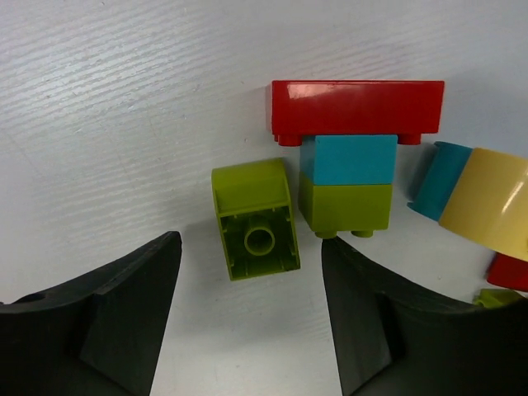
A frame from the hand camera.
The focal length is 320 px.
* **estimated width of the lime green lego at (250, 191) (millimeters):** 29
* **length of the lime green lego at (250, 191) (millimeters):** 48
